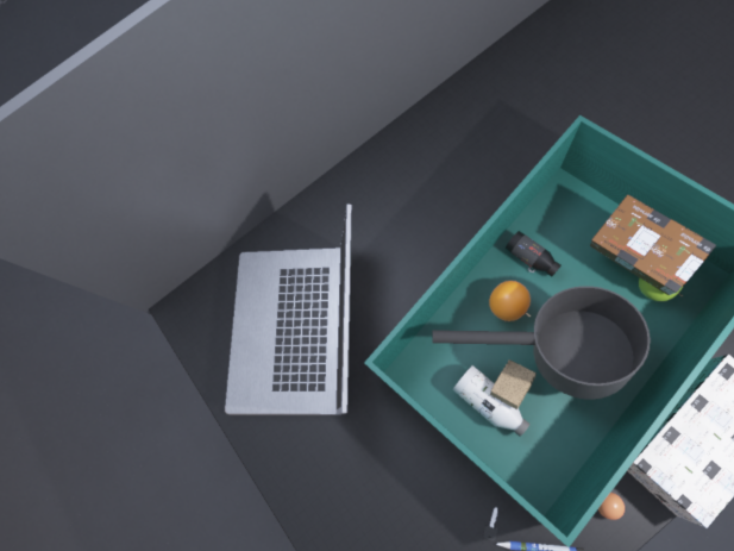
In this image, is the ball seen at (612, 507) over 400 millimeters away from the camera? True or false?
True

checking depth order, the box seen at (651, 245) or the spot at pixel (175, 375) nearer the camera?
The box seen at (651, 245)

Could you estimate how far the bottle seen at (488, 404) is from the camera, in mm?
About 846 millimeters

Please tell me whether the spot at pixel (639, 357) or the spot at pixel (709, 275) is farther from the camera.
The spot at pixel (709, 275)

